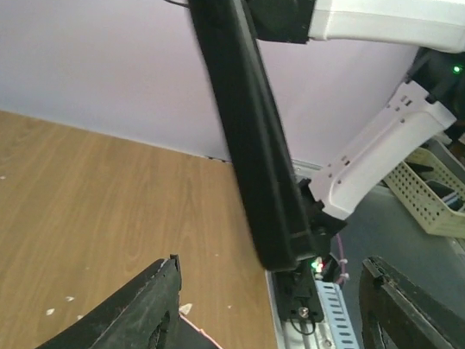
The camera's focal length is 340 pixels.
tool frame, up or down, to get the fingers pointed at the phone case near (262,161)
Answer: up
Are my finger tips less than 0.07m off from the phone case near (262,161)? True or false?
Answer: true
